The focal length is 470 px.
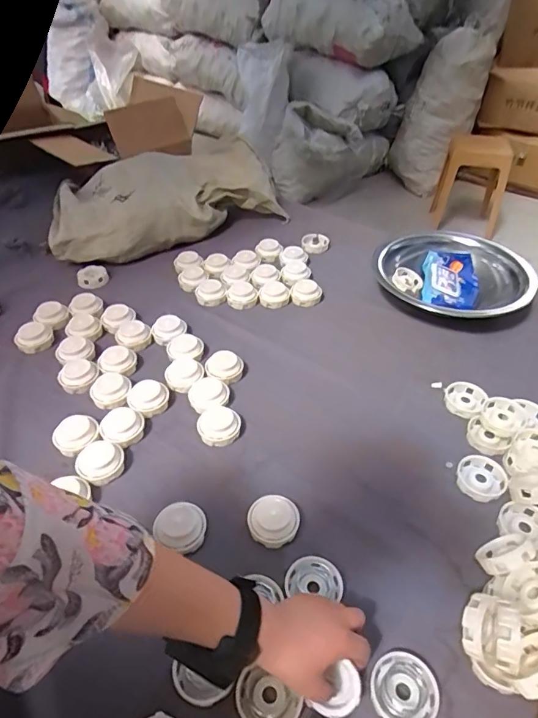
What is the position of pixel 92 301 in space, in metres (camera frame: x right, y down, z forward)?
(-0.324, -0.105, 0.861)

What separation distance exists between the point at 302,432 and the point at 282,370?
12.7 centimetres

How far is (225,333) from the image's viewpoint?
833mm

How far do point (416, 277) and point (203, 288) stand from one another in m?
0.409

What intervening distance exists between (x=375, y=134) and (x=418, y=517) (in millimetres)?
2342

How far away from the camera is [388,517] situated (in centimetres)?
58.2

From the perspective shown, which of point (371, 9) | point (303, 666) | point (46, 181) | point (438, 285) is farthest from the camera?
point (371, 9)

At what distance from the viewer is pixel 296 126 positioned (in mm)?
2103

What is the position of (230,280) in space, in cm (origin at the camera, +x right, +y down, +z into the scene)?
(-7.4, -15.2, 91.0)

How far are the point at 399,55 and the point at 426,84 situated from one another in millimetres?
180

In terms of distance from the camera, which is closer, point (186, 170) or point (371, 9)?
point (186, 170)

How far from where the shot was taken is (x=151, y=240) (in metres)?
0.977

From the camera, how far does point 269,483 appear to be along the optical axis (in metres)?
0.611

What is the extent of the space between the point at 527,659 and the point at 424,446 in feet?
0.894

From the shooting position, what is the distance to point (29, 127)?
1358 millimetres

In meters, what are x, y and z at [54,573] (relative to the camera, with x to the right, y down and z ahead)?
(-0.136, 0.136, 0.298)

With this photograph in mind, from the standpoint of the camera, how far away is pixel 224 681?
0.404 m

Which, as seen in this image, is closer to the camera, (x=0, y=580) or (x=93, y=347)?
(x=0, y=580)

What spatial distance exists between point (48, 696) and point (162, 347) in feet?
1.601

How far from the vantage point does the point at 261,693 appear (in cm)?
44.0

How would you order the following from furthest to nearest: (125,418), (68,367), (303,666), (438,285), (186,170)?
1. (186,170)
2. (438,285)
3. (68,367)
4. (125,418)
5. (303,666)

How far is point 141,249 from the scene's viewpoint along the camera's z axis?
98.5 cm

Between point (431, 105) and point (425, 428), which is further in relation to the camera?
point (431, 105)
